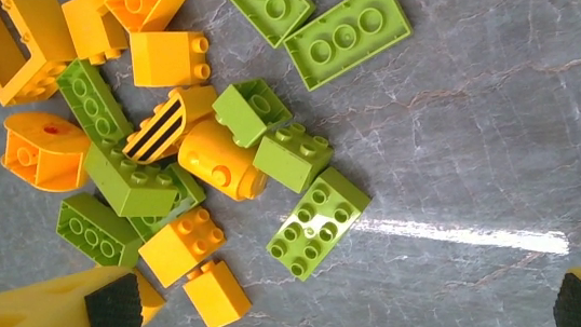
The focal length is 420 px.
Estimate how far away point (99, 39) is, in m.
0.273
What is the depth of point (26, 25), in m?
0.271
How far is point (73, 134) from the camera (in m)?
0.304
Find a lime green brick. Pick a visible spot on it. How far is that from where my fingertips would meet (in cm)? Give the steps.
Where the fingertips would meet: pixel (347, 285), depth ≈ 9.3 cm
Lime green brick: pixel (88, 222), depth ≈ 31.3 cm
Forward = object depth − fingertip depth = 31.3 − 9.3 = 22.0 cm
Right of the fingertips ≈ -19.3 cm
Down from the fingertips ≈ 3.7 cm
Distance = √(forward² + right² + down²) = √(22.0² + (-19.3)² + 3.7²) = 29.5 cm
